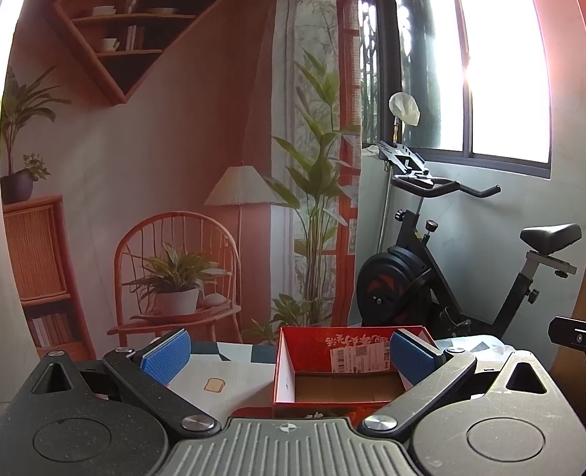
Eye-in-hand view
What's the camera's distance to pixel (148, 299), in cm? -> approx. 88.9 cm
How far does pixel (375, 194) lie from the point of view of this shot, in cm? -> approx. 170.4 cm
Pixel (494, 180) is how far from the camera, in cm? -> approx. 117.9 cm
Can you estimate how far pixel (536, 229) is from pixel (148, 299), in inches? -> approx. 51.1 in
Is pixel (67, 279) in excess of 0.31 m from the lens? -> yes
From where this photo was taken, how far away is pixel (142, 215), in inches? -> approx. 32.6 in
